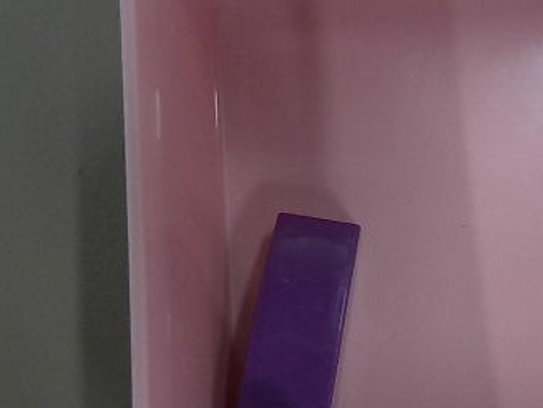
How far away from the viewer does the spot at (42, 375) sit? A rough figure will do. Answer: Depth: 30 centimeters.
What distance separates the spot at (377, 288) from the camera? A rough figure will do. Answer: Approximately 29 centimeters.
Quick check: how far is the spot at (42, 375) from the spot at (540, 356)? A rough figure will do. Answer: ~19 centimeters
